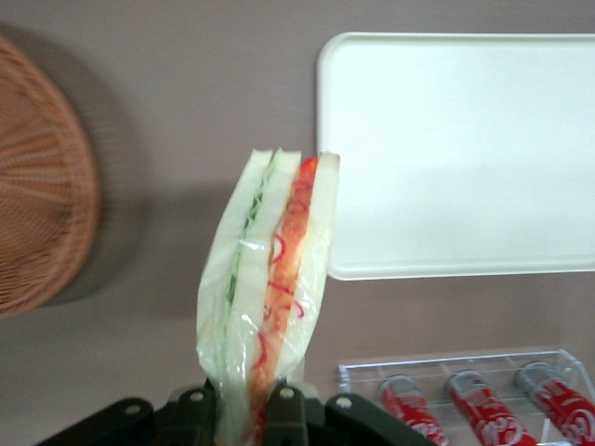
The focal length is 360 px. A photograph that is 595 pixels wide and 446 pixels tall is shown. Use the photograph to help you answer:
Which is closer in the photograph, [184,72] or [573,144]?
[184,72]

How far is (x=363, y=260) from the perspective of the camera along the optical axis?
43.5cm

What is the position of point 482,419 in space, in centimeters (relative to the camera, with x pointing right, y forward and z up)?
(21.9, 43.1, -23.1)

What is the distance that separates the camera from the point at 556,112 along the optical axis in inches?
15.86

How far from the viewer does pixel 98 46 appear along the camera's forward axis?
1.178 feet

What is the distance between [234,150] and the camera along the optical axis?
395 millimetres

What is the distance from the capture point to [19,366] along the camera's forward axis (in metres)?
0.445

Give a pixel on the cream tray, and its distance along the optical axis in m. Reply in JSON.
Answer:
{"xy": [456, 149], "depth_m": 0.406}

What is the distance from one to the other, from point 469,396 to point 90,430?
0.493 meters

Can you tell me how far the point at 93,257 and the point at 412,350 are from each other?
41.2 cm

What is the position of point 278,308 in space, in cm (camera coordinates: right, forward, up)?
(-0.8, 13.3, -3.0)

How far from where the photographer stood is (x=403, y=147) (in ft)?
1.321

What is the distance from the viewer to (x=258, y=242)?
14.5 cm

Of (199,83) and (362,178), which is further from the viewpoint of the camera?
(362,178)

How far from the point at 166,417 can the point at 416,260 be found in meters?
0.382

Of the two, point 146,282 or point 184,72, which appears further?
point 146,282

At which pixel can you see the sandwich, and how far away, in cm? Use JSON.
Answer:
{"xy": [271, 288], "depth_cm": 13.5}

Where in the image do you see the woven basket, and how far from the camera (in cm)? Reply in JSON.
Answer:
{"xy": [41, 185], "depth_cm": 37.8}

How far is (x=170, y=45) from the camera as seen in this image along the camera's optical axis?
0.364 meters

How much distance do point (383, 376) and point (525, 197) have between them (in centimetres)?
28.9
